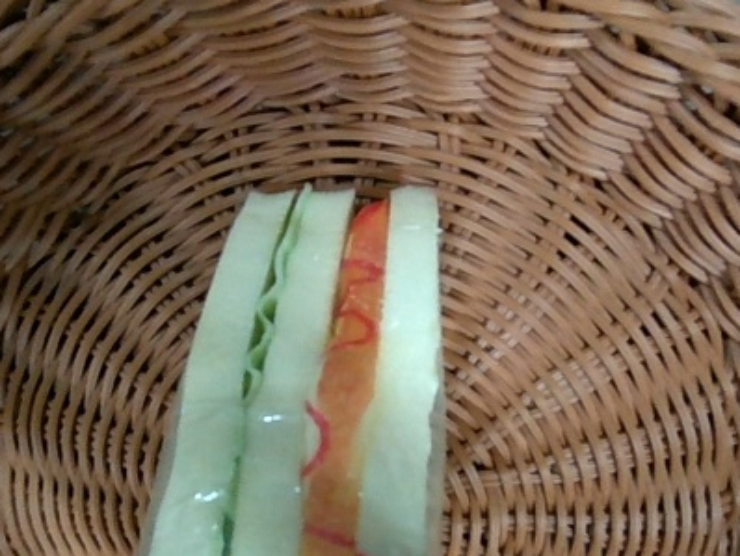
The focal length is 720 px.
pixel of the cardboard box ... not found
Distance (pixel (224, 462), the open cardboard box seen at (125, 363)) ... no open cardboard box visible
camera depth of the sandwich seen at (307, 484) ... 5.0 in
the basket weave seen at (670, 317) camera distance ... 7.4 in
distance between pixel (696, 339) and pixel (88, 227) ... 6.5 in
